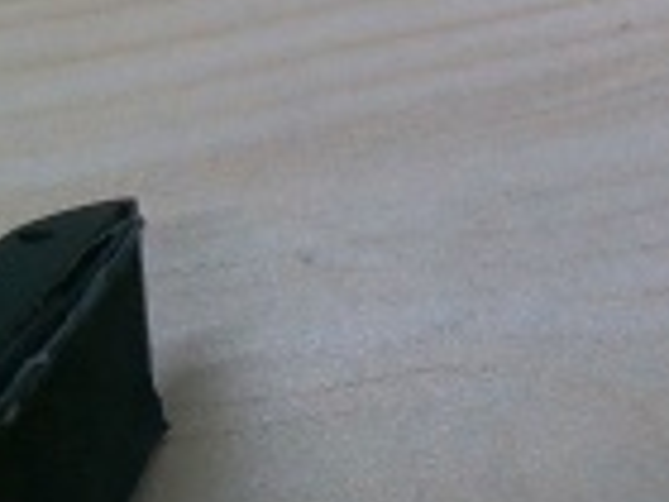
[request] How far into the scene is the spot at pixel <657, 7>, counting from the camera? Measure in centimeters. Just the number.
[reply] 15.3
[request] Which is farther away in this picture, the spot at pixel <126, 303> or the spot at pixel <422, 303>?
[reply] spot at pixel <422, 303>
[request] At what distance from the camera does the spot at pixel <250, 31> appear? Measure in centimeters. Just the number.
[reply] 15.8
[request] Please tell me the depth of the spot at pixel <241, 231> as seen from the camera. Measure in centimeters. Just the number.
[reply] 14.6
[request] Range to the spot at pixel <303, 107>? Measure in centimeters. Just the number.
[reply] 15.2
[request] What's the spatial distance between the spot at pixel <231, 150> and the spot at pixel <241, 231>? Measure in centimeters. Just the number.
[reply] 1.3
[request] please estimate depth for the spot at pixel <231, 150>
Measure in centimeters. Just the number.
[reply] 15.0
